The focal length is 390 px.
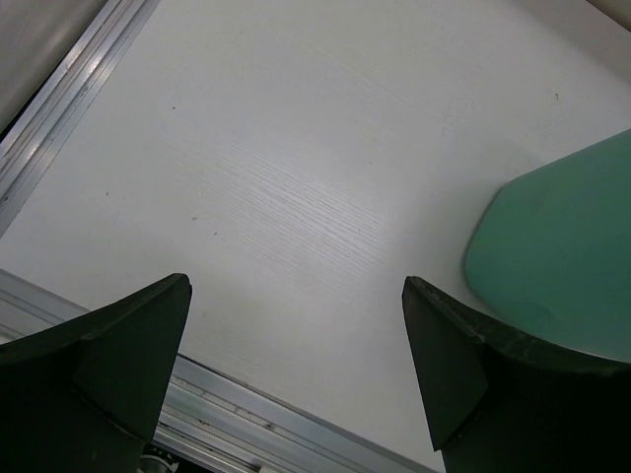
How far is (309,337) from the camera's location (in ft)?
1.42

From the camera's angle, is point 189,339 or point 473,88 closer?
point 189,339

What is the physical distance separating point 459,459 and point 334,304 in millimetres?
347

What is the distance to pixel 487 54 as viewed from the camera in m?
0.52

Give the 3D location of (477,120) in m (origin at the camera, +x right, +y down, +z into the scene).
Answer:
(0.224, -0.158, 0.509)

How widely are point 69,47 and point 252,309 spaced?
0.36 m

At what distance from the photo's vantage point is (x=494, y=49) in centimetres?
52.6

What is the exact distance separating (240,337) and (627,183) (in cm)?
37.2

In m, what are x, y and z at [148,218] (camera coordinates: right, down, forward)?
(-0.170, -0.023, 0.410)

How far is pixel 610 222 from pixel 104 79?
49.9cm

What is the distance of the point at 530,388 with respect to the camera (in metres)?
0.07

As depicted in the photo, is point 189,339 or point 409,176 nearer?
point 189,339

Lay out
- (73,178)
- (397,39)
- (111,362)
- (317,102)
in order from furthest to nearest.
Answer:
1. (397,39)
2. (317,102)
3. (73,178)
4. (111,362)

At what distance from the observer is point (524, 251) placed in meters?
0.38

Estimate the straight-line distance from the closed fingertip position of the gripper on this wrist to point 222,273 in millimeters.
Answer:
286

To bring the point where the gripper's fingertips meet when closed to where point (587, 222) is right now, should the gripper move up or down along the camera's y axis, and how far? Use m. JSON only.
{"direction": "up", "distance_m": 0.032}

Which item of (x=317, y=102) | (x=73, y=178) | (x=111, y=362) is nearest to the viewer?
(x=111, y=362)

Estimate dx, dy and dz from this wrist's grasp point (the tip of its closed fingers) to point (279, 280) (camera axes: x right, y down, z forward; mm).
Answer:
(-26, 28, 284)

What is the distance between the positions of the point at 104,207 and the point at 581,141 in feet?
2.06

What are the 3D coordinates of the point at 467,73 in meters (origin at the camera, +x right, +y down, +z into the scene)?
(0.213, -0.223, 0.512)

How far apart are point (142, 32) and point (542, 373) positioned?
49.9 cm

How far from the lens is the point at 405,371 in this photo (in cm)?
45.5

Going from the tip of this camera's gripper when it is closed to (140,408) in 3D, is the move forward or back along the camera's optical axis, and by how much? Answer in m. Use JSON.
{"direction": "back", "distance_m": 0.042}

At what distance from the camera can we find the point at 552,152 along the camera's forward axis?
53.1 centimetres

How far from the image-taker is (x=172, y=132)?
42.3 cm

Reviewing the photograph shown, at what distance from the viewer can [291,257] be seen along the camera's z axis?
1.438 feet

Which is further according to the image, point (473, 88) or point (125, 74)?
point (473, 88)
